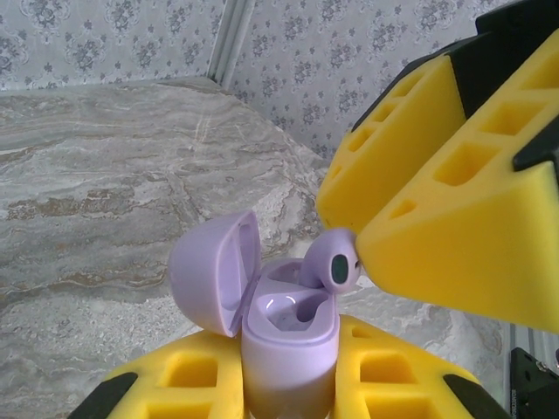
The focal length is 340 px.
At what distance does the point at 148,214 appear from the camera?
387 millimetres

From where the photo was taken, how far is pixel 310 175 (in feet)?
1.97

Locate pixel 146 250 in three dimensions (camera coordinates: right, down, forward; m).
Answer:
(-0.135, 0.042, 0.350)

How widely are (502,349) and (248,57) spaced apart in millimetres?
719

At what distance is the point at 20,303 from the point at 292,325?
0.29 metres

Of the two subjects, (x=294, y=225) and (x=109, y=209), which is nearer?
(x=109, y=209)

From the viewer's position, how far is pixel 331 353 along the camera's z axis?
0.203 feet

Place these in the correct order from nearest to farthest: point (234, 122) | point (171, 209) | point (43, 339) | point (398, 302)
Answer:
point (43, 339) < point (171, 209) < point (398, 302) < point (234, 122)

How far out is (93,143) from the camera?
43.7cm

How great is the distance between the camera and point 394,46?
59.7cm

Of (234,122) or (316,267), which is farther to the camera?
(234,122)

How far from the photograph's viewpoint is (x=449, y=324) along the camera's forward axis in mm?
451

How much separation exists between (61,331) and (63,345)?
0.039 ft

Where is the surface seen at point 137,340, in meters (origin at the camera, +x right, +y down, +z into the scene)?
(-0.116, 0.108, 0.282)

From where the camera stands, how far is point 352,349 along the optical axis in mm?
68

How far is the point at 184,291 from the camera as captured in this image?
65 millimetres

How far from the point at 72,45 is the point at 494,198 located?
0.62 metres

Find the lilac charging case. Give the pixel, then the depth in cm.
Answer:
[288,335], 6.1 cm
